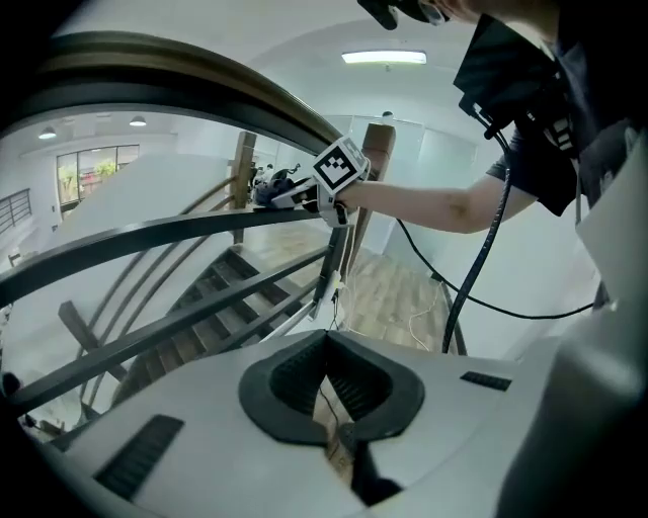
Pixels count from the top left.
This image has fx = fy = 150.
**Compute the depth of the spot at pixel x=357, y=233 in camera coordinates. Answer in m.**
I'd estimate 0.866 m.

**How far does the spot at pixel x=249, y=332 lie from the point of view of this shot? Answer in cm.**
The spot at pixel x=249, y=332 sits about 41.5 cm away.

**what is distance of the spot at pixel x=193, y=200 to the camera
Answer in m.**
Estimated at 1.152 m.

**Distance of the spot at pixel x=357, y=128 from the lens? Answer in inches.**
87.9 in, roughly.

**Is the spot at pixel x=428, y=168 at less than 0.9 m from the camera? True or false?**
false

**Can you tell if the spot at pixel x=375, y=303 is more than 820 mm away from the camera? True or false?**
true

